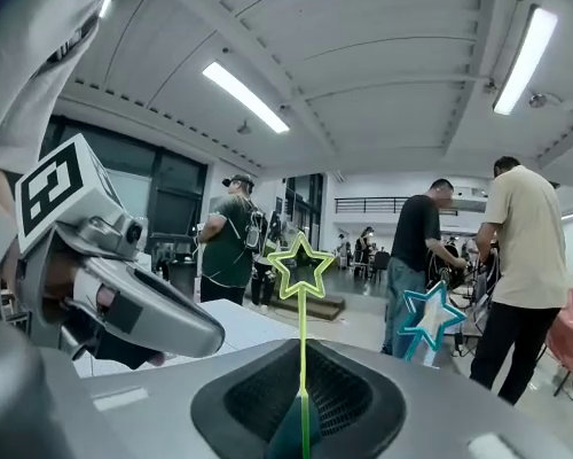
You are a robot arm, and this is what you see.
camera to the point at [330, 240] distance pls It's roughly 515.2 cm from the lens.
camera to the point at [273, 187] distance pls It's roughly 444.1 cm from the lens.
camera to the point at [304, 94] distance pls It's roughly 183.5 cm from the lens.
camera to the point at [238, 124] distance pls It's roughly 250.7 cm from the lens.
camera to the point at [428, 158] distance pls It's roughly 230.8 cm from the lens.
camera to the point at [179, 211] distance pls It's roughly 288.4 cm from the lens.
